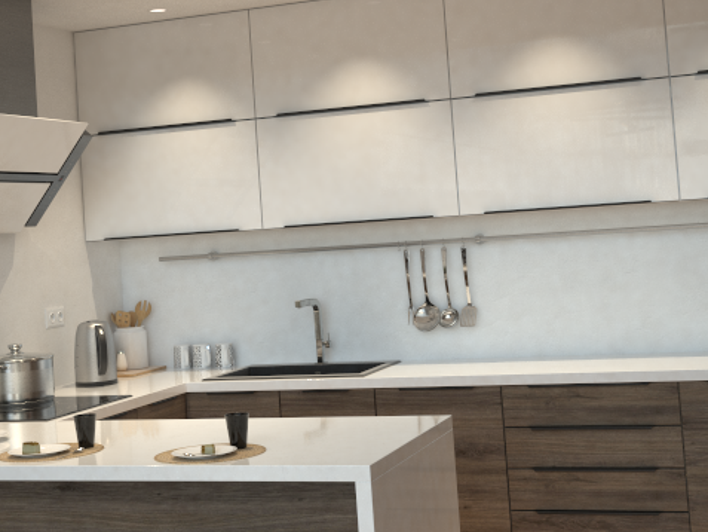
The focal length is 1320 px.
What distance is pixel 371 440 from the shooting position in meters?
3.66

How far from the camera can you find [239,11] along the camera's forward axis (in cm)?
558

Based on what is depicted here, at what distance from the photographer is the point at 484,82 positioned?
526 centimetres

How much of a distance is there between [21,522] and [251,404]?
1.60 m

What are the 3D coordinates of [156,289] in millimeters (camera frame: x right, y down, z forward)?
(-918, 106, 6122)

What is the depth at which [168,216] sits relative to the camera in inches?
226

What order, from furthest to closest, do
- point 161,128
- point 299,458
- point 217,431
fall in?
point 161,128 → point 217,431 → point 299,458

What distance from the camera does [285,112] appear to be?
553 cm

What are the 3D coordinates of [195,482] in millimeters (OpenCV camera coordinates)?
(-439, 593, 3683)

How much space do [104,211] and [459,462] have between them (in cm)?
195

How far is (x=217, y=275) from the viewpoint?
6019 millimetres

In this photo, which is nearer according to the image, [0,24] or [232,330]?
[0,24]

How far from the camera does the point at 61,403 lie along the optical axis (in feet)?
16.2

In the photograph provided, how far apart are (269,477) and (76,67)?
3.04 metres

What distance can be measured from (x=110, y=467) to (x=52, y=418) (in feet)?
3.56

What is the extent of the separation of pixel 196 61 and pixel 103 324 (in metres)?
1.20

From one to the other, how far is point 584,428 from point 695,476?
42 centimetres

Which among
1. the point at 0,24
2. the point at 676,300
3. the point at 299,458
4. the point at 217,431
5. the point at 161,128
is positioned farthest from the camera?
the point at 161,128

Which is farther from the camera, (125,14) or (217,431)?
(125,14)

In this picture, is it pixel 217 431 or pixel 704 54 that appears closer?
pixel 217 431

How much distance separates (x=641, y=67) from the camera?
16.6 feet

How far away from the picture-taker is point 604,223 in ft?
17.9

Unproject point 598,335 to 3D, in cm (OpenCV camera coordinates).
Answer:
(100, 28, 548)
